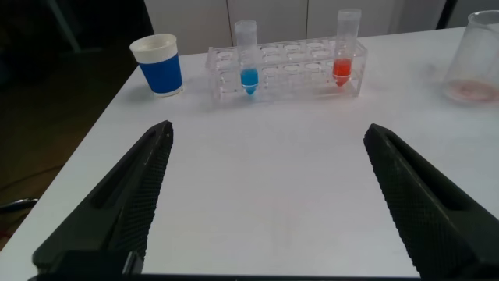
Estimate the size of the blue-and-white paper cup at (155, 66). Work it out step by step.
Real size ≈ 10.7 cm
Edges: (151, 35), (160, 95)
Size in pixels = √((160 - 151)² + (95 - 35)²) = 61 px
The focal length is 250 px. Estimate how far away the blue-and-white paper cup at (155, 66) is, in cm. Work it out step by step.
Distance = focal length · real size / size in pixels = 250 · 10.7 / 61 = 43.9 cm
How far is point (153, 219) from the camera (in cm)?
26.7
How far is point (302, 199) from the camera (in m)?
0.267
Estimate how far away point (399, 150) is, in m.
0.095
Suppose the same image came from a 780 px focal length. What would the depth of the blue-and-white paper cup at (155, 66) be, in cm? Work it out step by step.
Distance = focal length · real size / size in pixels = 780 · 10.7 / 61 = 136.8 cm
